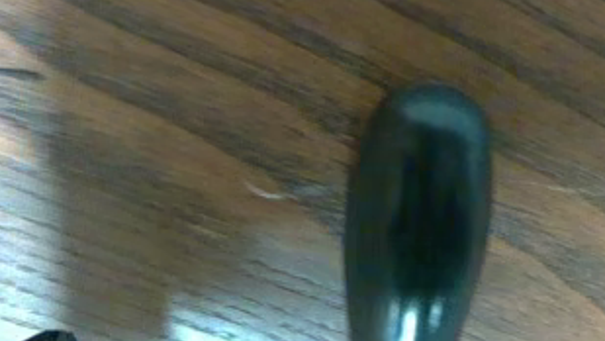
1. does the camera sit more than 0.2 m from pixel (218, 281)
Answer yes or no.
no
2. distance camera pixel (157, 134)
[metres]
0.113 m
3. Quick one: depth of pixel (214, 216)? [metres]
0.116 m
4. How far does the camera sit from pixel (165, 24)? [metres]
0.108 m
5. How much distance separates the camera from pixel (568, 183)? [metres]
0.112 m
